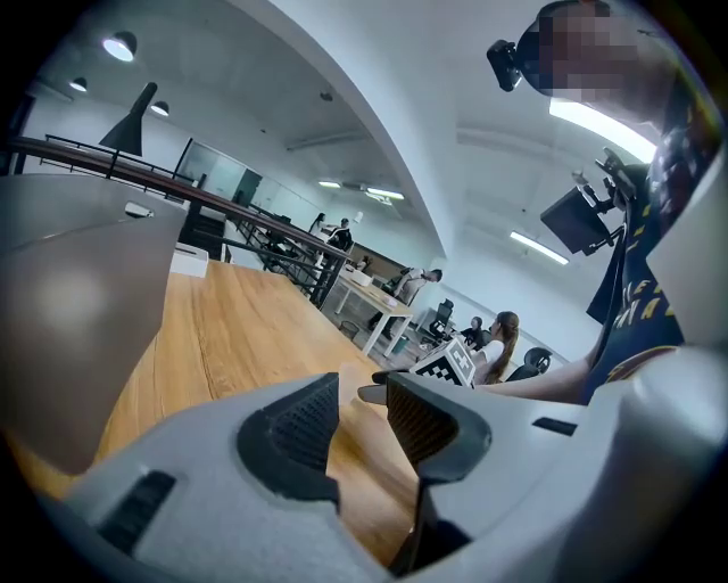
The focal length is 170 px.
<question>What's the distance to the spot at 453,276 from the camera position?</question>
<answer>The scene depth at the spot at 453,276 is 4.16 metres.</answer>
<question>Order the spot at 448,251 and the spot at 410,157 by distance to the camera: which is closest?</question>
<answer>Of the two, the spot at 448,251 and the spot at 410,157, the one nearest the camera is the spot at 410,157.</answer>
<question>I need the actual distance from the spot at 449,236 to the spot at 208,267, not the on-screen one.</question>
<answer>A string stretched from the spot at 449,236 to the spot at 208,267 would measure 4.22 metres.</answer>
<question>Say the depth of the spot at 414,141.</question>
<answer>The scene depth at the spot at 414,141 is 1.49 metres.</answer>
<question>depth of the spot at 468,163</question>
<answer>The camera is separated from the spot at 468,163 by 2.29 metres.</answer>
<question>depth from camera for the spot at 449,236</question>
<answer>The spot at 449,236 is at a depth of 3.63 metres.</answer>
